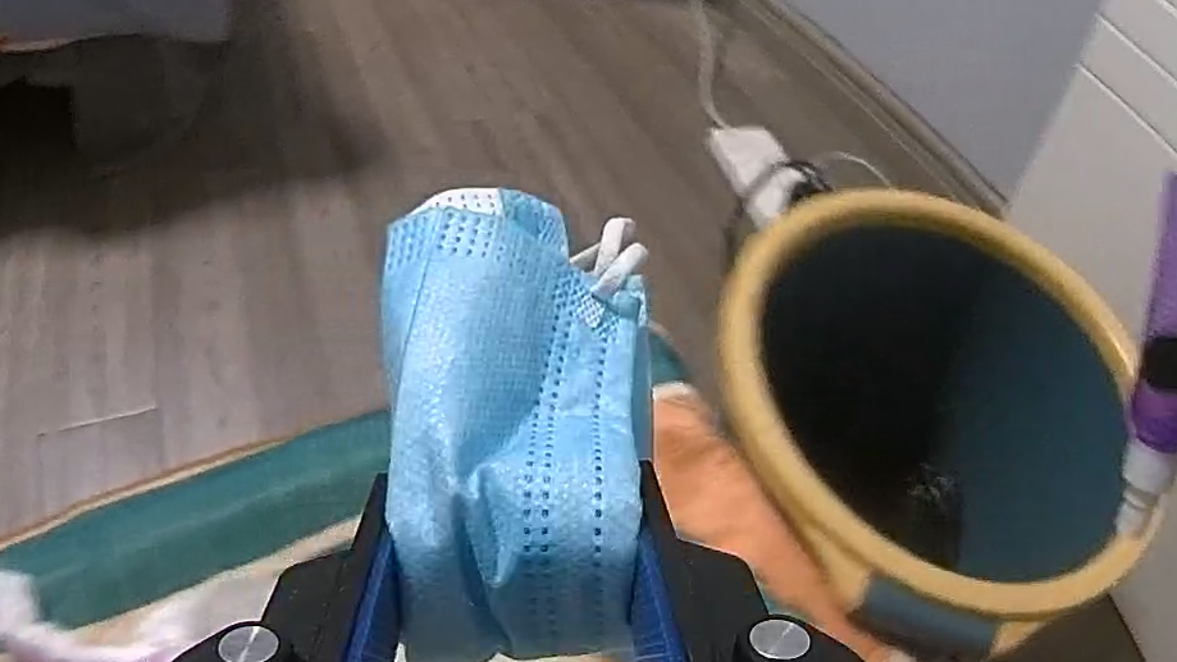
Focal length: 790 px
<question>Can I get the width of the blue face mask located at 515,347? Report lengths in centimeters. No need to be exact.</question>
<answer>4 centimeters</answer>
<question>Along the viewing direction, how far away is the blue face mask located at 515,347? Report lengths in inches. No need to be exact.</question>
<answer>5 inches</answer>
